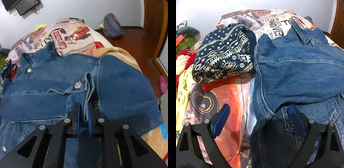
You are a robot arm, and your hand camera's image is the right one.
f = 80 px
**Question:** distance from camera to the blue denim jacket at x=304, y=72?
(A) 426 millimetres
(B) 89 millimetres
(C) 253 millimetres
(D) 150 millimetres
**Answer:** (D) 150 millimetres

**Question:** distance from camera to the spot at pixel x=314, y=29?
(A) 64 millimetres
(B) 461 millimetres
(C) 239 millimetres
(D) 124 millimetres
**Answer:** (C) 239 millimetres

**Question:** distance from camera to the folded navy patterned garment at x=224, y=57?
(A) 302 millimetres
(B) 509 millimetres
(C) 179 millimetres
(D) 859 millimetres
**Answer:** (C) 179 millimetres

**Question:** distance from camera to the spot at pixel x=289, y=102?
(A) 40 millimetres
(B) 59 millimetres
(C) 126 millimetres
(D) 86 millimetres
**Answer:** (C) 126 millimetres

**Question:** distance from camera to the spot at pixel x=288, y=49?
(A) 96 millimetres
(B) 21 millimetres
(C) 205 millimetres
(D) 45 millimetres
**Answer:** (C) 205 millimetres

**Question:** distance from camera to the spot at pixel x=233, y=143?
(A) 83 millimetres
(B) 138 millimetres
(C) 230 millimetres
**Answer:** (B) 138 millimetres

